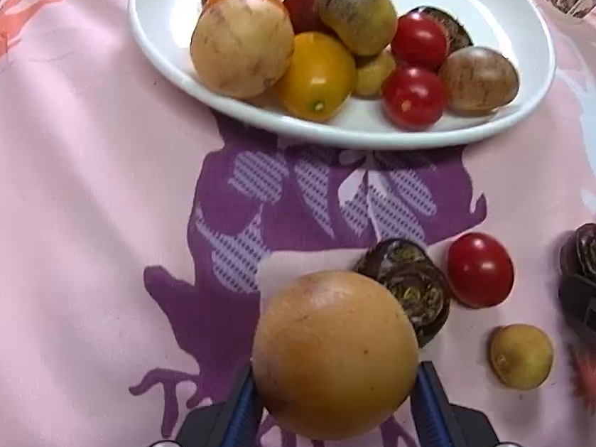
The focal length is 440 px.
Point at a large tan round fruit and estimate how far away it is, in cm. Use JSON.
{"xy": [333, 346], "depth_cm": 10.1}
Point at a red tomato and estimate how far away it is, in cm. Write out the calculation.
Position in the image: (479, 266)
Edge pixels: (480, 233), (480, 307)
Apparent size = 307 - 233 = 74 px
Real size ≈ 3.1 cm
Distance from the camera = focal length × real size / apparent size = 440 × 3.1 / 74 = 18.4 cm
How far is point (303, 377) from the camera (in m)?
0.100
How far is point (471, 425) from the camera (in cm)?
8.5
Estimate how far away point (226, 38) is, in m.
0.143
